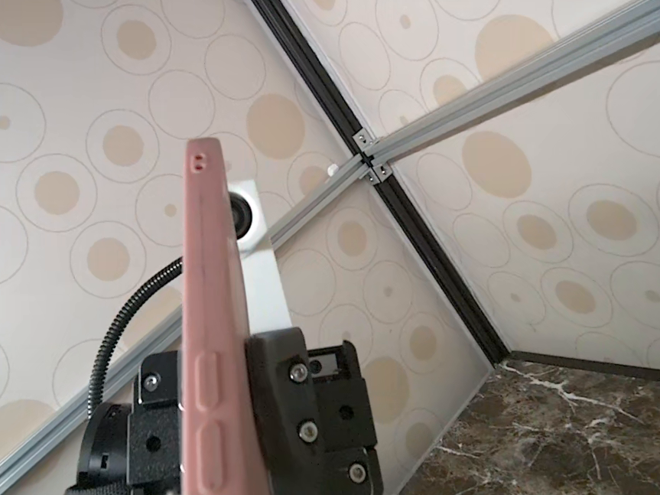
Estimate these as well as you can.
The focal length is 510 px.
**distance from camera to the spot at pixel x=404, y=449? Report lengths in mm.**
913 mm

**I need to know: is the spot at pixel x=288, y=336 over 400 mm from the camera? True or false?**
False

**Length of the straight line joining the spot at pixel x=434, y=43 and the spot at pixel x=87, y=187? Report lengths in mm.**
513 mm

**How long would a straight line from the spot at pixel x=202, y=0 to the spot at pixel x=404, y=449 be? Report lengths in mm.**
781 mm

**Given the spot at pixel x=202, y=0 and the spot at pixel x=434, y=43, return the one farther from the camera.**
The spot at pixel x=202, y=0

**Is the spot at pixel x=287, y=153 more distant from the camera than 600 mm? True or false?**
True

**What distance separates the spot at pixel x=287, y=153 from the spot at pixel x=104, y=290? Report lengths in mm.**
355 mm

